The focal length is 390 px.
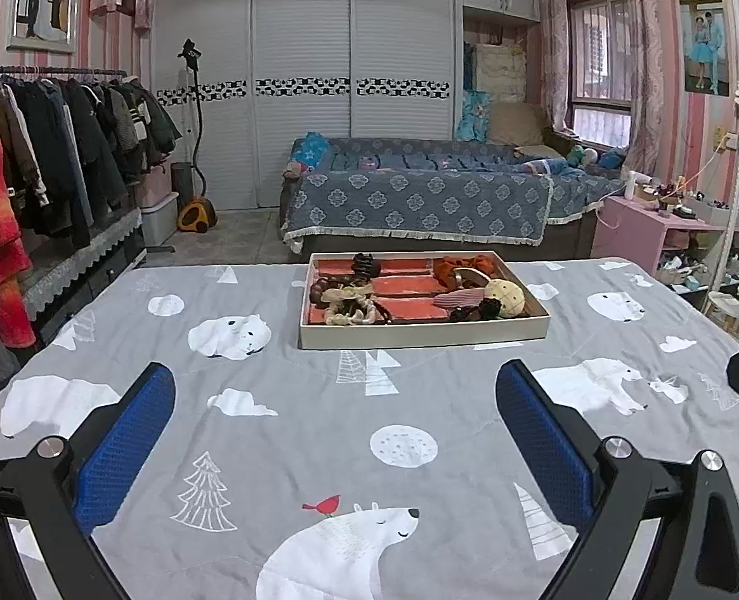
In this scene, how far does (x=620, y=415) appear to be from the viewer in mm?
356

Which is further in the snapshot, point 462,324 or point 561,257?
point 561,257

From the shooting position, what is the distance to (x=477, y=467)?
32.0 centimetres

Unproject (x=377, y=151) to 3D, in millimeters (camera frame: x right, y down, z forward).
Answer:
(87, -1299, 3278)

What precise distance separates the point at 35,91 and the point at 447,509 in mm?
1910

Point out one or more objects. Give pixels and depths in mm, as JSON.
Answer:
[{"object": "bed", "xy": [422, 200], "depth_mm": 1755}, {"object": "clothes rack", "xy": [16, 156], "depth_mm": 886}, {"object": "grey polar-bear cloth", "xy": [333, 449], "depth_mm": 341}, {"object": "orange scrunchie", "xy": [460, 267], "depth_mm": 615}, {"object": "shallow cream tray", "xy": [422, 338], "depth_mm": 482}]

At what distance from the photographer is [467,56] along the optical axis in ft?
10.82

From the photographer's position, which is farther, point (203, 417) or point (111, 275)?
point (111, 275)

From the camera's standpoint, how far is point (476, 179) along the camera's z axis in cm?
175.1

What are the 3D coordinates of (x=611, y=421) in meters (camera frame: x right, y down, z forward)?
(0.263, 0.137, 0.351)

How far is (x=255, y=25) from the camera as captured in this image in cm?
280.5

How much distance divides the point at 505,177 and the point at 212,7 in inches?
120.24

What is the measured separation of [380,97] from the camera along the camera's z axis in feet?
10.86

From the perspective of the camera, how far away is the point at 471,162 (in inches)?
117.04

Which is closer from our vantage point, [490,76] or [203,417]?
[203,417]

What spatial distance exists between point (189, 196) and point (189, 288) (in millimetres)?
2930

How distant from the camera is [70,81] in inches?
50.20

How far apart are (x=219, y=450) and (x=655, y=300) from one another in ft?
2.31
